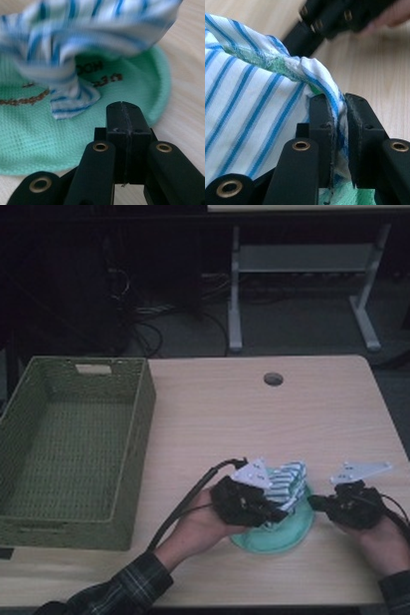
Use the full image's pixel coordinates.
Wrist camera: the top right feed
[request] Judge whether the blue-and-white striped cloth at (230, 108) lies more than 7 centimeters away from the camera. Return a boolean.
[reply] true
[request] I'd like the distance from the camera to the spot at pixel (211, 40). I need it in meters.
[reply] It's 0.114 meters away.
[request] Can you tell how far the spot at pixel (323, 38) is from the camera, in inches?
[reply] Depth: 6.2 inches.
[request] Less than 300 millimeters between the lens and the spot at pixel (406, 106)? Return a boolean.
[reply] true
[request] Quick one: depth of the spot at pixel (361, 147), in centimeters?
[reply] Estimated at 7.6 centimeters.
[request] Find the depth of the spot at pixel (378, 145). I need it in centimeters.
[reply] That's 7.4 centimeters.
